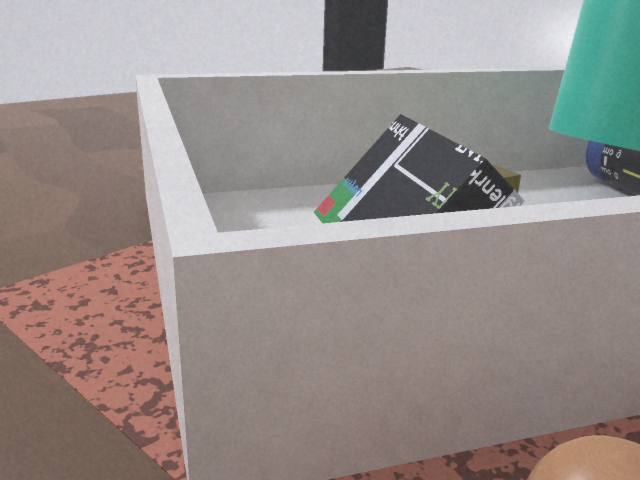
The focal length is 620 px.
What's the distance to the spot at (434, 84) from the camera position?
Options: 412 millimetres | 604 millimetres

412 millimetres

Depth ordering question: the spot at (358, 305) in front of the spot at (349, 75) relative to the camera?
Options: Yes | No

Yes

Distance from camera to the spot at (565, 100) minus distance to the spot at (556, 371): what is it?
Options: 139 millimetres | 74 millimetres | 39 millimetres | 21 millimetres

139 millimetres

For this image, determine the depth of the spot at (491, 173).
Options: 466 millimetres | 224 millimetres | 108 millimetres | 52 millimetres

224 millimetres

